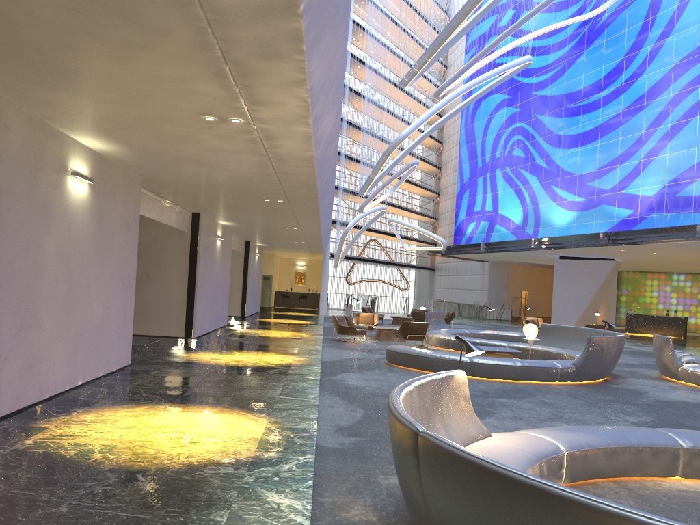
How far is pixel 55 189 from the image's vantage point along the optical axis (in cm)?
766

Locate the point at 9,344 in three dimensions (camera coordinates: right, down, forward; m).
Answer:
(-3.81, 0.68, 6.77)

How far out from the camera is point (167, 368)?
11.0m

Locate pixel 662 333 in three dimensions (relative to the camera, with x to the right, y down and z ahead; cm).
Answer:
(1720, 276, 3339)

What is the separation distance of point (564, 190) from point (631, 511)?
32134 mm

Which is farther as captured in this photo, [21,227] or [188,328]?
[188,328]

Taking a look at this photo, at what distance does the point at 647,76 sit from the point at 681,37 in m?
2.04

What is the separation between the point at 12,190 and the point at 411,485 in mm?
5692

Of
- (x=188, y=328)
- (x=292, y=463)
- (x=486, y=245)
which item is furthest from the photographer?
(x=486, y=245)

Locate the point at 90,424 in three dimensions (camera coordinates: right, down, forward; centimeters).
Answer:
(-286, 156, 669)

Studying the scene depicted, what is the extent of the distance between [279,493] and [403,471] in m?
1.86

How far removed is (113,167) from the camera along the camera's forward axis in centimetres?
966

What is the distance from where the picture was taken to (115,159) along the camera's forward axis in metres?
9.51

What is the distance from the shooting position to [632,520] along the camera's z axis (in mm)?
2015

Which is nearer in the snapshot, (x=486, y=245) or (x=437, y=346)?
(x=437, y=346)

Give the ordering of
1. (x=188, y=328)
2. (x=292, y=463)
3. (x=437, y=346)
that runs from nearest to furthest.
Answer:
(x=292, y=463), (x=188, y=328), (x=437, y=346)

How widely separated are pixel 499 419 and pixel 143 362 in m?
6.84

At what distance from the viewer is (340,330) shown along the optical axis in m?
18.3

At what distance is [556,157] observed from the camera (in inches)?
1287

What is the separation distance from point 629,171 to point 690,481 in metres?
24.9

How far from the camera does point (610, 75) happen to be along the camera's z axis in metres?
29.2

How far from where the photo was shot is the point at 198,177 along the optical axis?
35.3 ft

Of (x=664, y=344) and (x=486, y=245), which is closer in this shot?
(x=664, y=344)
